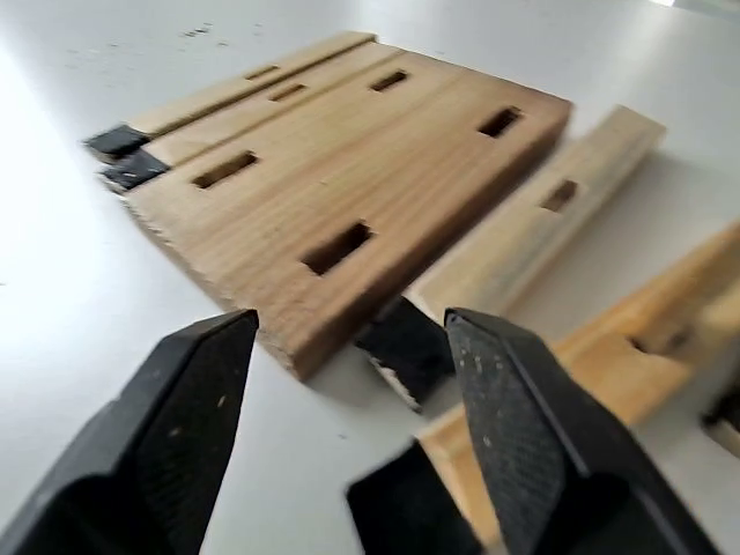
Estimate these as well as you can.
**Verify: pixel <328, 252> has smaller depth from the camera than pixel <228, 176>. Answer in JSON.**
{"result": true}

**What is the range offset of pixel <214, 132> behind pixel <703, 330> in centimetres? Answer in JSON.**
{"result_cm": 8.4}

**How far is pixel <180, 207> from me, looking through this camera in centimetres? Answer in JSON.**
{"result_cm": 17.6}

